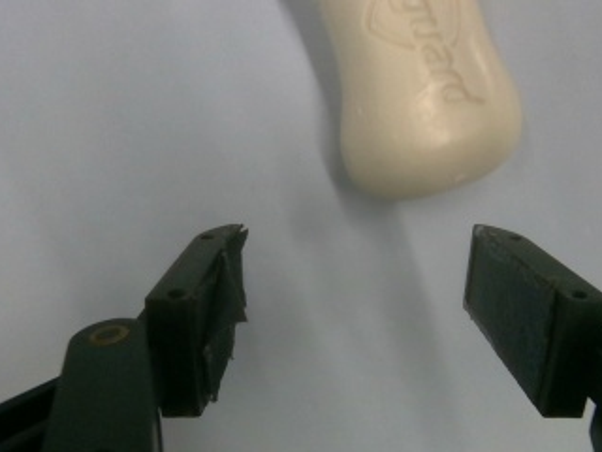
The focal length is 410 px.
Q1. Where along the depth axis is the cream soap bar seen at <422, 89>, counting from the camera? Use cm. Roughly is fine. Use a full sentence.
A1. From the lens, the cream soap bar seen at <422, 89> is about 10 centimetres away.

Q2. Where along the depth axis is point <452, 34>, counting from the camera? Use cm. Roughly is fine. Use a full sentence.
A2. From the lens, point <452, 34> is about 10 centimetres away.

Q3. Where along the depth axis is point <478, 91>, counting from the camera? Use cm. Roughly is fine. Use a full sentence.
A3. From the lens, point <478, 91> is about 10 centimetres away.

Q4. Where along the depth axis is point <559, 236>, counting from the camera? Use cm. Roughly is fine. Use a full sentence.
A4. From the lens, point <559, 236> is about 15 centimetres away.

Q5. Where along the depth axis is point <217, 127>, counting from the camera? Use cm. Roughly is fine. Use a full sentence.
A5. From the lens, point <217, 127> is about 14 centimetres away.

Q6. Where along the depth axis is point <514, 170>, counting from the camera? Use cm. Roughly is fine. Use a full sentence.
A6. From the lens, point <514, 170> is about 14 centimetres away.

